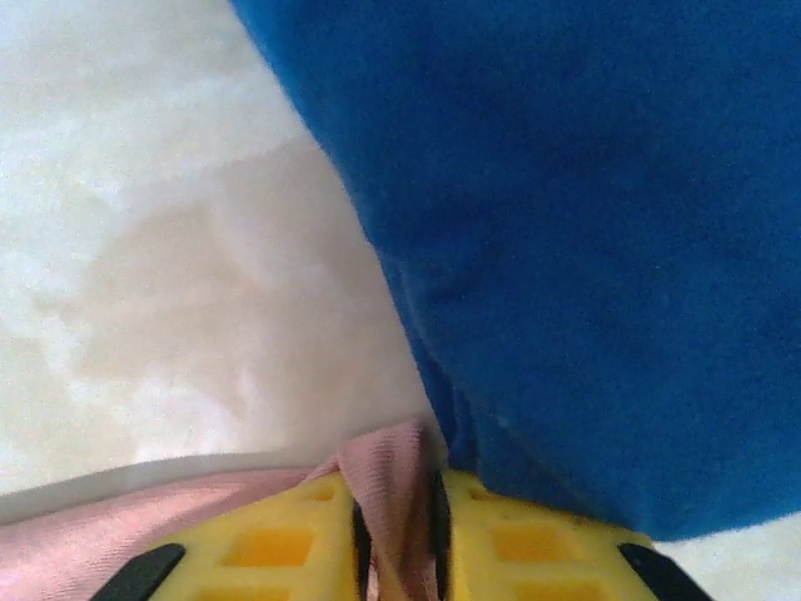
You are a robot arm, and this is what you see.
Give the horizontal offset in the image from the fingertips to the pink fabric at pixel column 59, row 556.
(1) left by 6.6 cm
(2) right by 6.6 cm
(1)
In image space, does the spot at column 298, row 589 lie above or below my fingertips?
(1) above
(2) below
(2)
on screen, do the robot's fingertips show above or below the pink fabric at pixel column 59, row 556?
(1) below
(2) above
(2)
